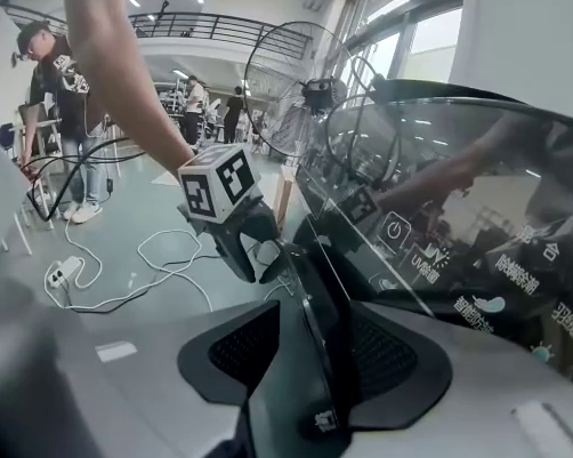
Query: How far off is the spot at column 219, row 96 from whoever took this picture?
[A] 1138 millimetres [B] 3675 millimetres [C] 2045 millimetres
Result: [B] 3675 millimetres
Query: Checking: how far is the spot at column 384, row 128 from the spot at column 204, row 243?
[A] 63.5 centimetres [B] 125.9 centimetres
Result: [B] 125.9 centimetres
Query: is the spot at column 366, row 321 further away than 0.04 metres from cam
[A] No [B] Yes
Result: [B] Yes
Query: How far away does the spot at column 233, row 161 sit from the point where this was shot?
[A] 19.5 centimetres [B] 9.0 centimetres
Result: [A] 19.5 centimetres
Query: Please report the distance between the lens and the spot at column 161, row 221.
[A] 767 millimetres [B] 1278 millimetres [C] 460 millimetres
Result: [B] 1278 millimetres
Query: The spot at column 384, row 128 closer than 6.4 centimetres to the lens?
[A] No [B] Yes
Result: [A] No
